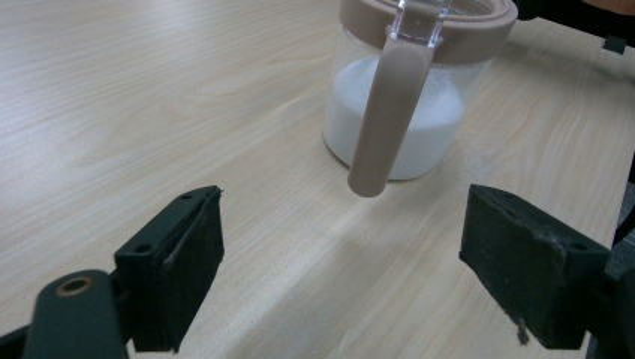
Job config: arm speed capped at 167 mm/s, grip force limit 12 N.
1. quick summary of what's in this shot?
A clear container with a beige rim and handle, partly filled with something white, sits on a light tabletop between two dark gripper fingers.
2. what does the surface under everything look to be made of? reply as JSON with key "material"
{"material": "wood or wood-look laminate"}
3. What depth does the camera see the point at x=141, y=243 at? Use a full sentence.
From where the picture was taken, the point at x=141, y=243 is about 6.7 centimeters away.
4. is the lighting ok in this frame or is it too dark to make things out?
Lighting is fine, bright enough to make things out clearly.
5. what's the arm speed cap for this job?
The arm speed is capped at 167 mm/s.
